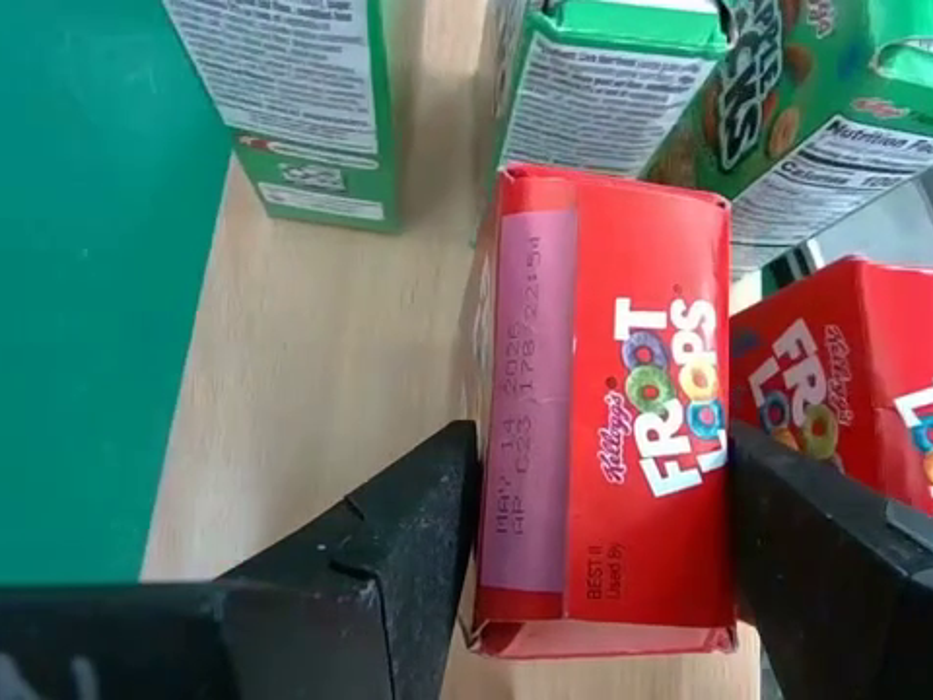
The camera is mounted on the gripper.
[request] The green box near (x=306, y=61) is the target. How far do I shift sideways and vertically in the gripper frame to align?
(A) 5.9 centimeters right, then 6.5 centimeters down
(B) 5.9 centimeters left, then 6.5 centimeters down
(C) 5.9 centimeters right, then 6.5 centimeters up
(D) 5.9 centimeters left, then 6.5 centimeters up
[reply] (D) 5.9 centimeters left, then 6.5 centimeters up
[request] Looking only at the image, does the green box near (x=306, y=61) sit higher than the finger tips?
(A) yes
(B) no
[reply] (A) yes
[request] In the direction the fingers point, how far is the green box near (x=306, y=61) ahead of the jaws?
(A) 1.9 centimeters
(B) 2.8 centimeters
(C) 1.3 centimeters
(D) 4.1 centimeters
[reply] (D) 4.1 centimeters
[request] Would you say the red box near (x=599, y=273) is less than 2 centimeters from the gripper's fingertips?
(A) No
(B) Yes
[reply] (A) No
